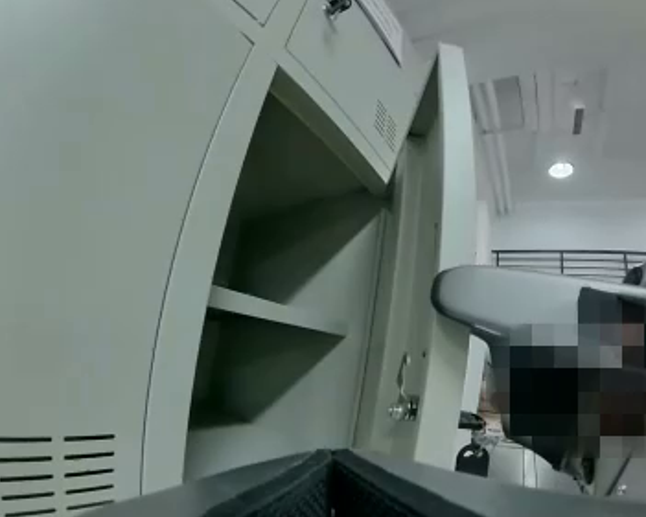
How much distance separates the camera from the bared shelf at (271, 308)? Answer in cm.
It's about 29.5 cm away.
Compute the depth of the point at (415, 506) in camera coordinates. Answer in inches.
Maybe 2.1 in.
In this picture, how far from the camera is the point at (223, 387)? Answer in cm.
I'd estimate 54.8 cm.
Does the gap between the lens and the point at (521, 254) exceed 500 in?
no
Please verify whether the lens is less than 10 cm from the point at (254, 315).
no
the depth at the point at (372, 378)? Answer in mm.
About 358 mm.
